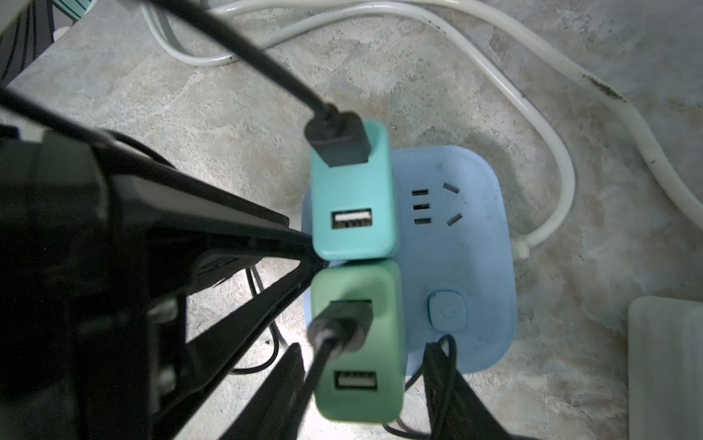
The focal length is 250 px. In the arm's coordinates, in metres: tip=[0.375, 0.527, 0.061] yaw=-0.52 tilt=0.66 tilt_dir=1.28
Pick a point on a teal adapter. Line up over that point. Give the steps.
Teal adapter: at (352, 191)
Where the gripper would land: (358, 358)
Offset right in the image ≈ 0.003 m
Offset up in the image ≈ 0.053 m
Image right, in the arm's axes = (cos(yaw), sin(yaw)) = (cos(-0.52), sin(-0.52)) = (0.868, -0.497)
Image up, in the arm's axes = (-sin(yaw), cos(yaw)) = (0.497, 0.868)
Move = offset right * image right + offset up * image up = 0.003 * (0.868, -0.497) + 0.053 * (0.497, 0.868) = (0.029, 0.045) m
Target = tip + move = (0.375, 0.527) + (0.029, 0.045) = (0.404, 0.572) m
Distance to move = sqrt(0.029^2 + 0.045^2) = 0.054 m
Lined up before the move (within 0.02 m)? 0.054 >= 0.02, so no
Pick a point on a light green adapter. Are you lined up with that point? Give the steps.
Light green adapter: at (360, 388)
Where the gripper would land: (358, 358)
Offset right in the image ≈ 0.005 m
Offset up in the image ≈ 0.001 m
Image right, in the arm's axes = (cos(yaw), sin(yaw)) = (cos(-0.52), sin(-0.52)) = (0.868, -0.497)
Image up, in the arm's axes = (-sin(yaw), cos(yaw)) = (0.497, 0.868)
Move = offset right * image right + offset up * image up = 0.005 * (0.868, -0.497) + 0.001 * (0.497, 0.868) = (0.005, -0.002) m
Target = tip + move = (0.375, 0.527) + (0.005, -0.002) = (0.380, 0.525) m
Distance to move = sqrt(0.005^2 + (-0.002)^2) = 0.005 m
Lined up (within 0.02 m)? 0.005 < 0.02, so yes
